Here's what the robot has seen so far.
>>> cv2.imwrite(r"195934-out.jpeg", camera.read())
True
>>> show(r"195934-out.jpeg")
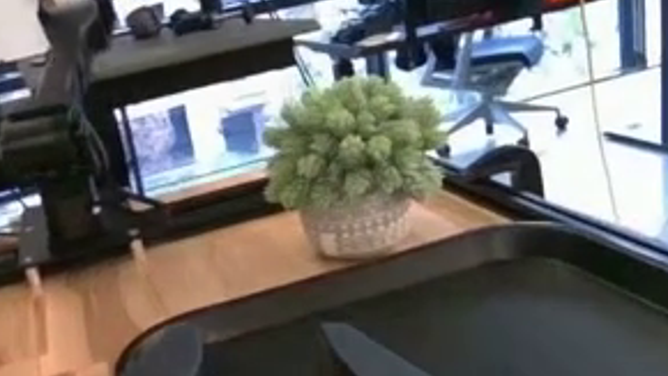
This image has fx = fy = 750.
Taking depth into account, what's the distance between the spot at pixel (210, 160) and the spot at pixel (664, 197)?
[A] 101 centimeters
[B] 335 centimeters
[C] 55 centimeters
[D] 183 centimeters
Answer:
[D] 183 centimeters
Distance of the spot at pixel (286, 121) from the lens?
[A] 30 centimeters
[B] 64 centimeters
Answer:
[B] 64 centimeters
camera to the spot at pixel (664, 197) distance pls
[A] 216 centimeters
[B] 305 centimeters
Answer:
[B] 305 centimeters
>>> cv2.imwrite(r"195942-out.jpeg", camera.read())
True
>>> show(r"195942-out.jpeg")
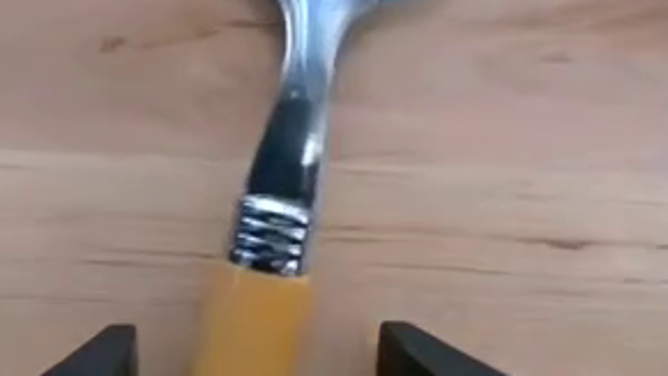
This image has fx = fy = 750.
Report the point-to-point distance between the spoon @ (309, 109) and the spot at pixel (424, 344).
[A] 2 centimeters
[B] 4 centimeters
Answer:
[B] 4 centimeters
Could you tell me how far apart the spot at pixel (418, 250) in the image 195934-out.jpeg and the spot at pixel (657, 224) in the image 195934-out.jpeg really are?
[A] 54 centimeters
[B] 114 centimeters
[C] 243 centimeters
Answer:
[C] 243 centimeters
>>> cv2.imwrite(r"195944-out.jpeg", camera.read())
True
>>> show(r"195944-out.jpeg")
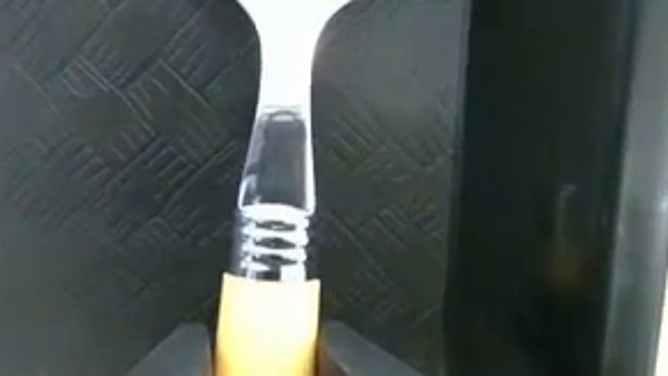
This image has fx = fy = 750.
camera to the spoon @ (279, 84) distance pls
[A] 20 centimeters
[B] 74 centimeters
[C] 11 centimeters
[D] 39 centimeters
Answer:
[C] 11 centimeters
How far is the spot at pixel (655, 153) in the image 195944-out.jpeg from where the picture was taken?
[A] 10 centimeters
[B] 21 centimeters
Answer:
[A] 10 centimeters
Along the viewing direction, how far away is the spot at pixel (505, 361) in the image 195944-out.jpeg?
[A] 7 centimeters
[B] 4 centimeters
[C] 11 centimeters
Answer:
[C] 11 centimeters
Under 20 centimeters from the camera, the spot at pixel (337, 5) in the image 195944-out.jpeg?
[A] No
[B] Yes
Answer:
[B] Yes
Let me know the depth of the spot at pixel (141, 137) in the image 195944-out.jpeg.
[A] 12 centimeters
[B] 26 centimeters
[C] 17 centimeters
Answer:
[A] 12 centimeters
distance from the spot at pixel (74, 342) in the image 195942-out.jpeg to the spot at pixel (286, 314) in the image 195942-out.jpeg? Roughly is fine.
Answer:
3 centimeters.
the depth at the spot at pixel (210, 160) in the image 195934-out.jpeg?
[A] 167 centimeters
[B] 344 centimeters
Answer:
[B] 344 centimeters
